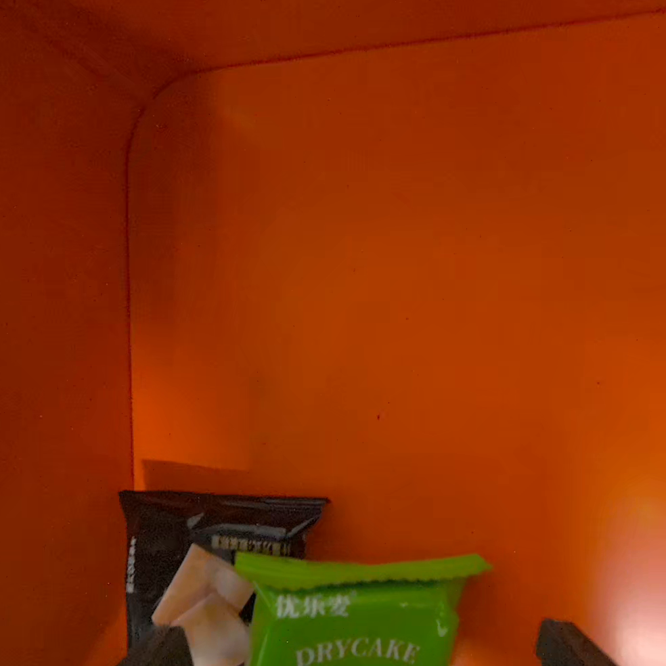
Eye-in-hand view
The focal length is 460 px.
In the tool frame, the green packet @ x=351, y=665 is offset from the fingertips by 0.0 cm left, 0.2 cm down and 0.3 cm back.
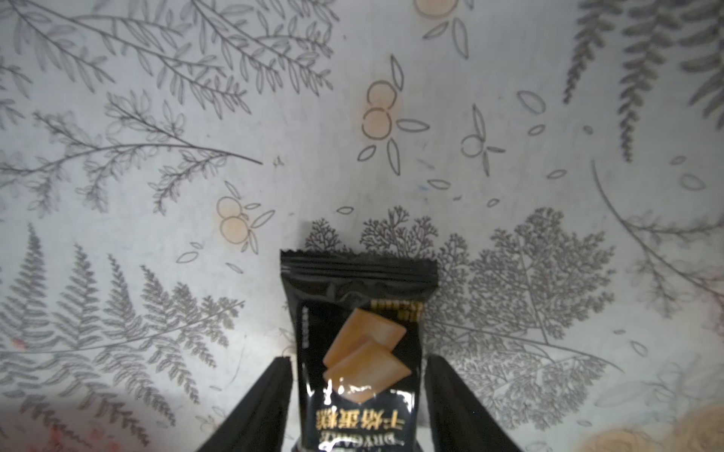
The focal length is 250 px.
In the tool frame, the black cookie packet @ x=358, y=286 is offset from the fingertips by 0.1 cm left, 3.5 cm up and 0.3 cm forward.
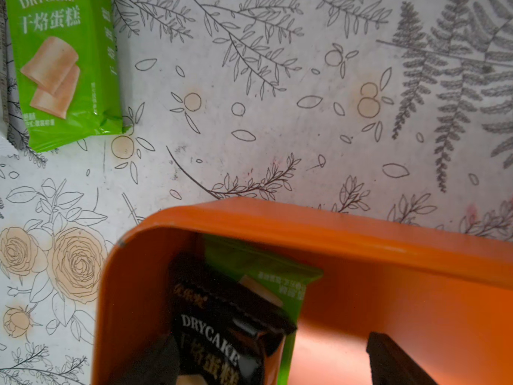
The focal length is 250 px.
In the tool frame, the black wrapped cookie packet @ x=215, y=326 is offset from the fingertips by 1.8 cm left, 1.3 cm up and 0.2 cm back.
